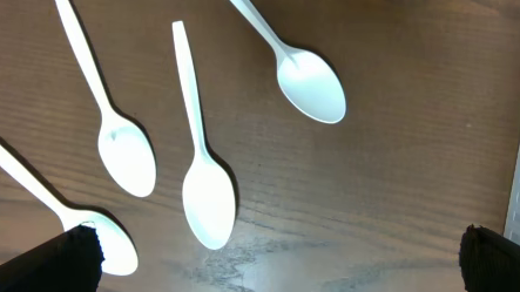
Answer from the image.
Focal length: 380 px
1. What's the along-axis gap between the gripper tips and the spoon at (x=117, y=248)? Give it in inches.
5.5in.
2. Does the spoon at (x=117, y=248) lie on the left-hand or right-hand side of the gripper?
Left.
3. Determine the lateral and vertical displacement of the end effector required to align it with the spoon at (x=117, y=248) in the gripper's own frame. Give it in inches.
Left by 4.6in, down by 5.6in.
